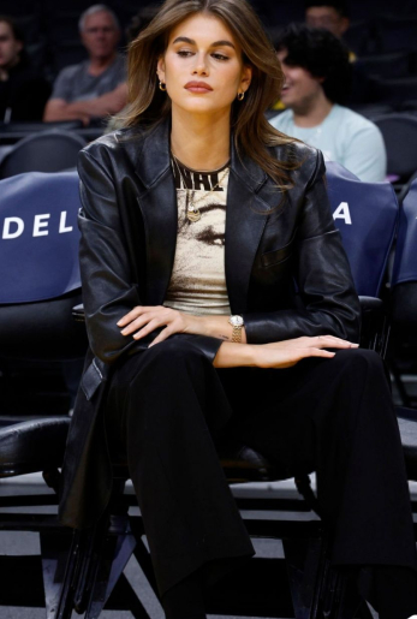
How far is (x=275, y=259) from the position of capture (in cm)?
377

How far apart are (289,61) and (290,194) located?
3343 mm

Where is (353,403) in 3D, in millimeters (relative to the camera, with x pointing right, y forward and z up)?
(222, 3206, -143)

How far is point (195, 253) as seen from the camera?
148 inches

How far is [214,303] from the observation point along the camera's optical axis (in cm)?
380

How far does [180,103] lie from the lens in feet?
12.2

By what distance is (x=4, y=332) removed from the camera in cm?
475

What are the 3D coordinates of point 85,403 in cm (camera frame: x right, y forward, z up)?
(-20, 346, -15)

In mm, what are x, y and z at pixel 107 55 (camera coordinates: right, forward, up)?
(-491, 10238, 1235)

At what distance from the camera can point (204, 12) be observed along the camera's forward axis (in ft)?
12.2

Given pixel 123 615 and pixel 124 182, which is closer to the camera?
pixel 124 182

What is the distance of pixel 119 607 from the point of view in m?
4.19

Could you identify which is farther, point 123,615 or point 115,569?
point 123,615

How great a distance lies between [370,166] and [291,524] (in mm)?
3084

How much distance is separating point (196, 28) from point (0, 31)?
6915mm

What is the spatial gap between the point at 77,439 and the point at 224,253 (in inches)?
19.5

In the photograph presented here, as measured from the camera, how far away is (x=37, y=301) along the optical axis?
4.72 metres

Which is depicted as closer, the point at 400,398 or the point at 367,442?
the point at 367,442

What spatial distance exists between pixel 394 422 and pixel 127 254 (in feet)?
2.32

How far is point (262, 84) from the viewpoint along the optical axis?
390 centimetres

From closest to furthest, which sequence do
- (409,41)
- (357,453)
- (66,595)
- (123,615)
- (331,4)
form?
1. (357,453)
2. (66,595)
3. (123,615)
4. (331,4)
5. (409,41)

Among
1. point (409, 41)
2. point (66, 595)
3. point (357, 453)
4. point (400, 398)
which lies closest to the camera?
point (357, 453)

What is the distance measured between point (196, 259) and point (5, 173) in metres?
3.99
